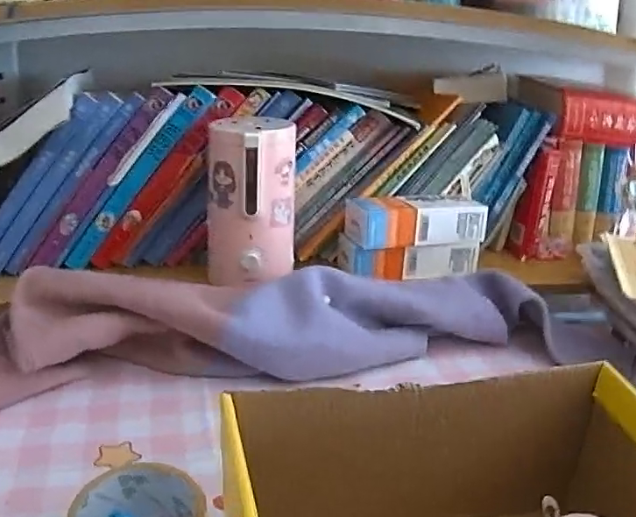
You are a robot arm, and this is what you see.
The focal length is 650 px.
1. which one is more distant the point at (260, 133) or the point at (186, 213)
The point at (186, 213)
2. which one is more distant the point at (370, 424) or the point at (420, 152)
The point at (420, 152)
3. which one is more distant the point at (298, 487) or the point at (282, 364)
The point at (282, 364)
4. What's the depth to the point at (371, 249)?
About 26.6 in
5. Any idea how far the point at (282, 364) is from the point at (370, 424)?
About 8.0 in
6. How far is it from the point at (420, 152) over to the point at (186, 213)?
About 10.4 in
